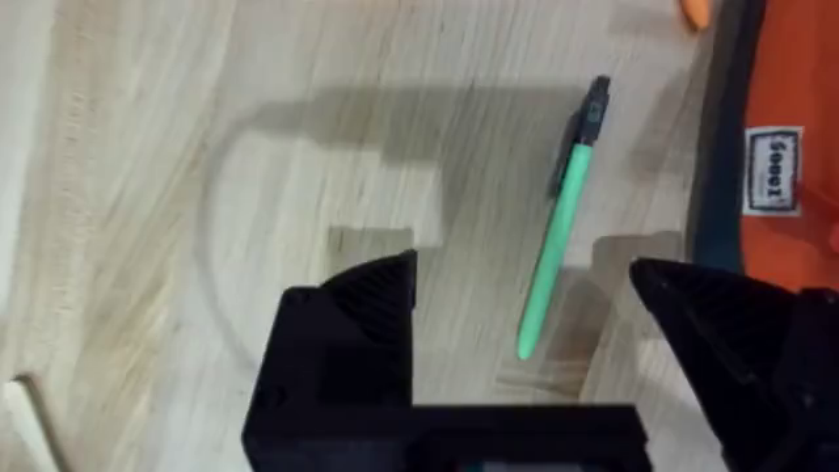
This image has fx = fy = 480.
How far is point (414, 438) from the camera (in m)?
0.10
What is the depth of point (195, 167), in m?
0.25
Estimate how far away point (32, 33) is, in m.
0.25
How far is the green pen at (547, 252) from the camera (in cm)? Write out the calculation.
Real size ≈ 14.7 cm
Opposite edges: (517, 356), (599, 77)
Size in pixels = √((599 − 517)² + (356 − 77)²) = 291 px
Distance from the camera = focal length × real size / size in pixels = 480 × 14.7 / 291 = 24.2 cm
